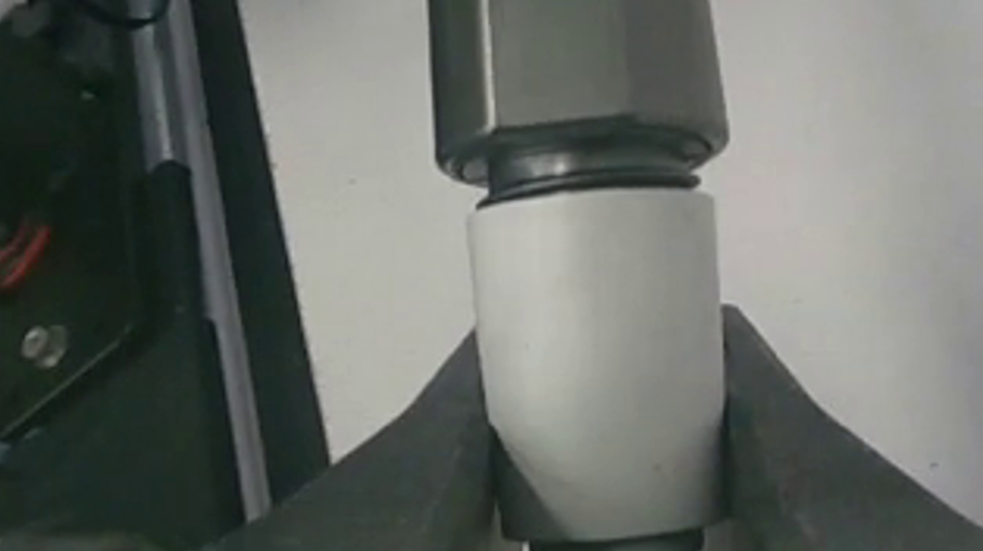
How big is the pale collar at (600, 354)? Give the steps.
Physical size ≈ 3.0 cm
Edge pixels: (589, 193), (614, 540)
Size in the image = sqrt((614 - 589)^2 + (540 - 193)^2) = 348 px
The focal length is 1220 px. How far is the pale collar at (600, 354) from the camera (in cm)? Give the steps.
Depth = focal length * physical size / size in the image = 1220 * 3.0 / 348 = 10.5 cm
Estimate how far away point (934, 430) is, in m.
0.218
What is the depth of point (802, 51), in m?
0.270
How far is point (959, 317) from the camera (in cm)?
22.4
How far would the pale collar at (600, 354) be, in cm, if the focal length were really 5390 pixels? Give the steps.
Depth = focal length * physical size / size in the image = 5390 * 3.0 / 348 = 46.5 cm
